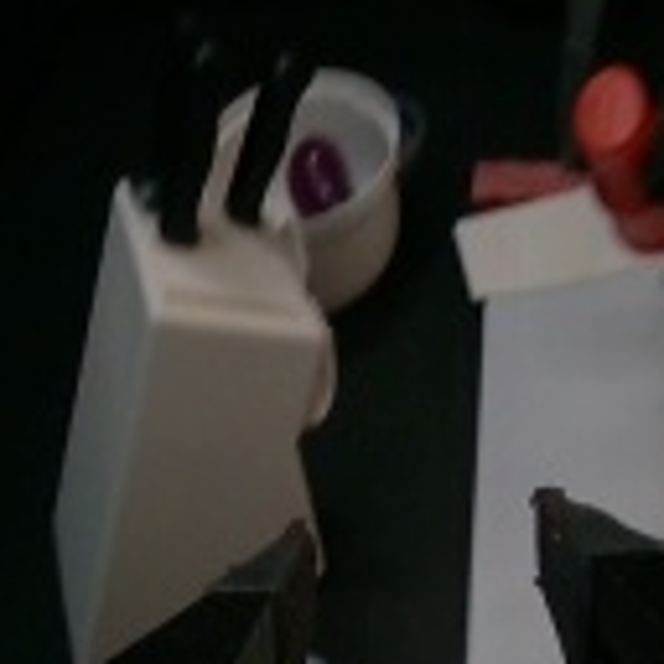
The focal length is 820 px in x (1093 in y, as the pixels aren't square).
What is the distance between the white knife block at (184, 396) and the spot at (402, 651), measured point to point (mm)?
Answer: 118 mm
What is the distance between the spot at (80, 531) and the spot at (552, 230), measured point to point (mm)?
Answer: 264 mm
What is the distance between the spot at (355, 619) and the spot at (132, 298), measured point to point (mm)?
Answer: 134 mm
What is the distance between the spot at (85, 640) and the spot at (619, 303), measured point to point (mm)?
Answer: 272 mm
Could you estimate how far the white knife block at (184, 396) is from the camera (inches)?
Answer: 11 in
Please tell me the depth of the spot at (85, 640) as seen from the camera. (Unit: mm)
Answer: 315 mm
